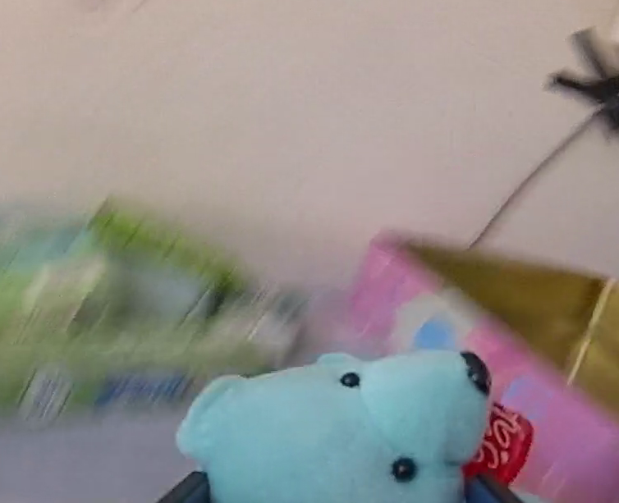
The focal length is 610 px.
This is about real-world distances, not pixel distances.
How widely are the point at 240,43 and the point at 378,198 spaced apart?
0.180 m

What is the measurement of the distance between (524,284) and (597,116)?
0.623 ft

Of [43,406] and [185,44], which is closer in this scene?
[43,406]

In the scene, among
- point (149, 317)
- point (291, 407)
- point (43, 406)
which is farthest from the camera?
point (149, 317)

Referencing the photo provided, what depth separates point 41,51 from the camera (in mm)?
414

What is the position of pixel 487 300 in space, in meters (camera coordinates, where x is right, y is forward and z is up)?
(0.166, 0.555, -0.044)

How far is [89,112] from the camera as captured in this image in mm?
442

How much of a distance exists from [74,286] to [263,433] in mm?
212

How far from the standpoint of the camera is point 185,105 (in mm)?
460

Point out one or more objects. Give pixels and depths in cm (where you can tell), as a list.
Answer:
- green package (61,325): 28.5 cm
- open pink box (587,374)
- small teal plush bear (332,473): 11.6 cm

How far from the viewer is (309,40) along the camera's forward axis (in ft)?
1.530

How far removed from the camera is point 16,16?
399mm

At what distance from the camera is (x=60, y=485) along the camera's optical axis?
0.218 meters

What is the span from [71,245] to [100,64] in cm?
17.2

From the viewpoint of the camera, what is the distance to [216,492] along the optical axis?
0.122 meters

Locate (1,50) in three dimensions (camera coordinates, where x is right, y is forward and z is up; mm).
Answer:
(-232, 405, 160)

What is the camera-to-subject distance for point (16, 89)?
0.419 metres

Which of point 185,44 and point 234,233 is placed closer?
point 185,44
